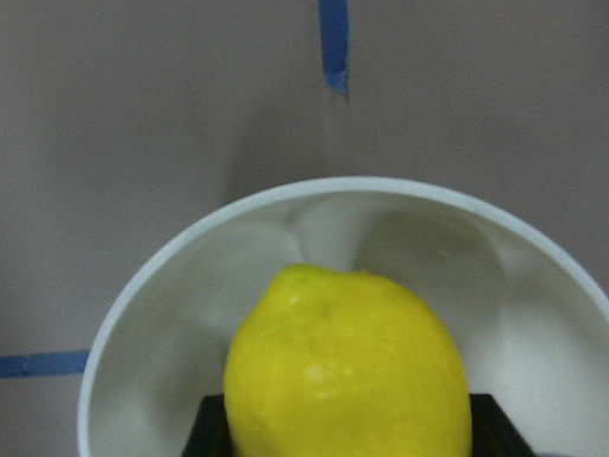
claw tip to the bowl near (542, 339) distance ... 7 cm
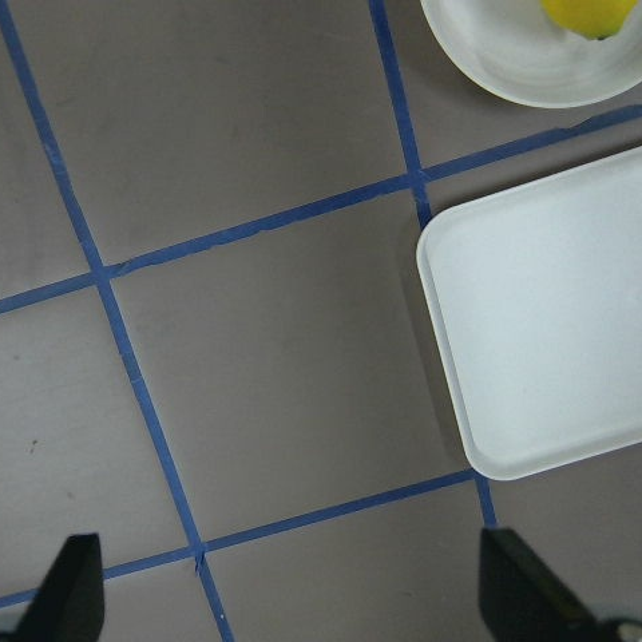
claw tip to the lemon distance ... 38 cm
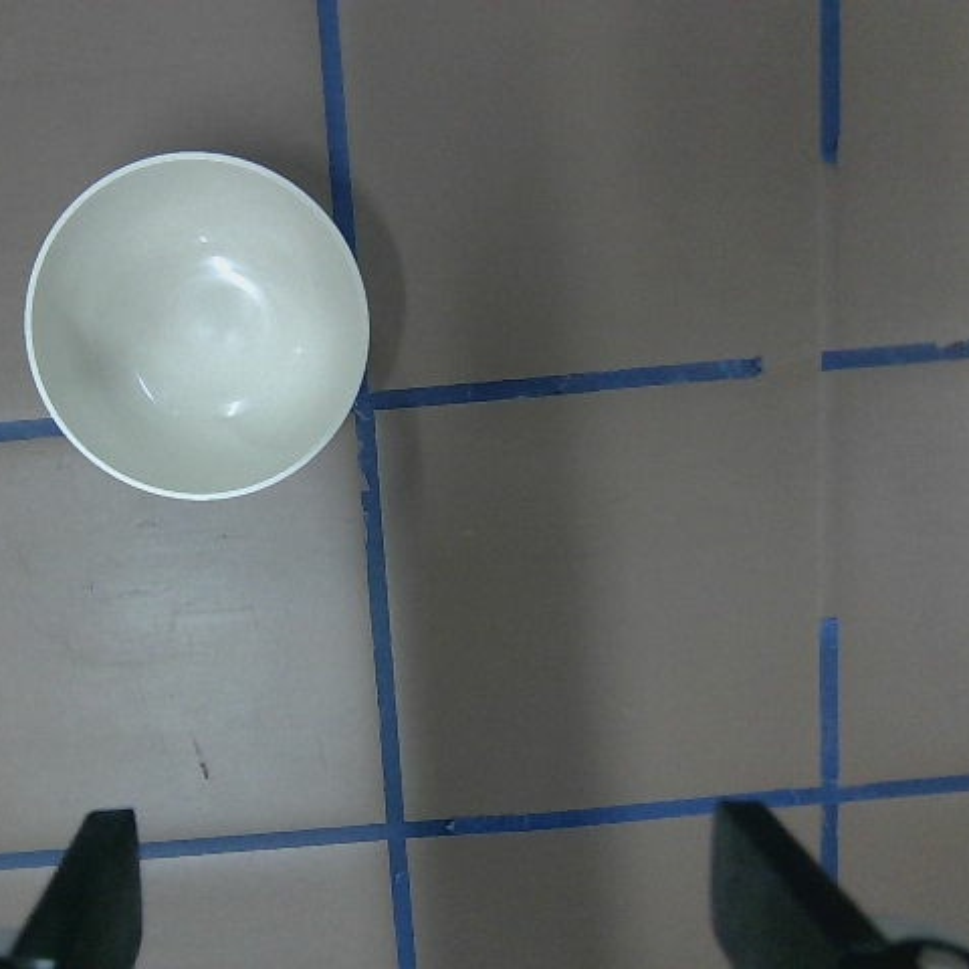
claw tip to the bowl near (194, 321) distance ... 35 cm
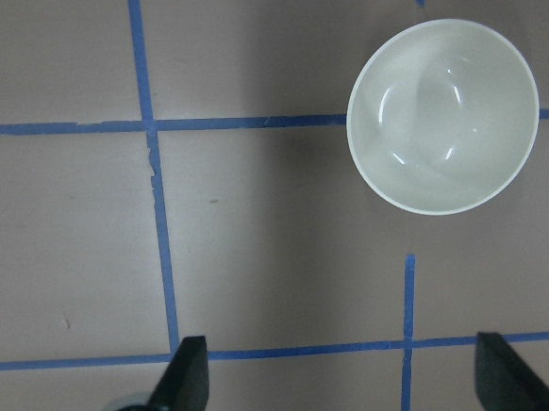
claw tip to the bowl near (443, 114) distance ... 29 cm
